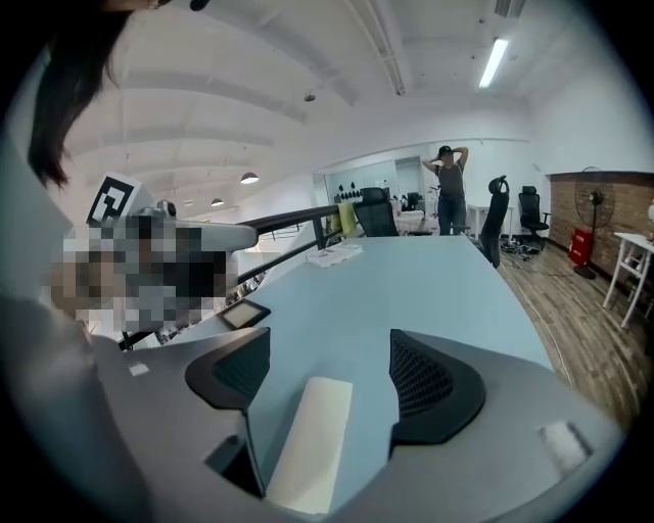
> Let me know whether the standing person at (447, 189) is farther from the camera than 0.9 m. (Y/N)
Y
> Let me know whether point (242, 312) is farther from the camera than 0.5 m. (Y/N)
N
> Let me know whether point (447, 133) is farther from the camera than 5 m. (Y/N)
N
